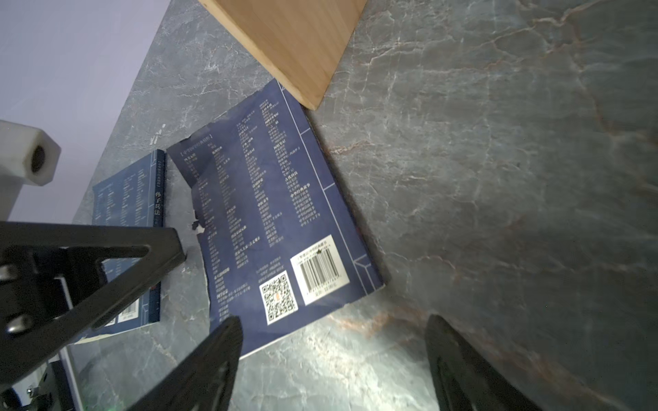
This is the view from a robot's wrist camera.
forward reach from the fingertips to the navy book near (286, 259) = 6.3 centimeters.
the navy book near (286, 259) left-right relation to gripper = Left.
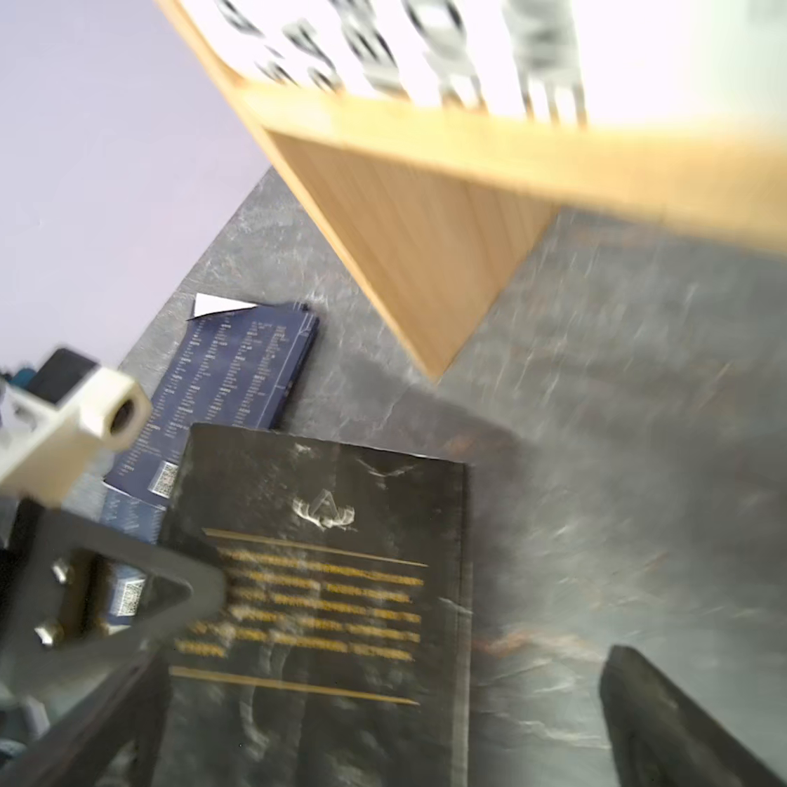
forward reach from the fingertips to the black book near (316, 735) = 5.3 centimeters.
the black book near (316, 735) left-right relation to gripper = Left.
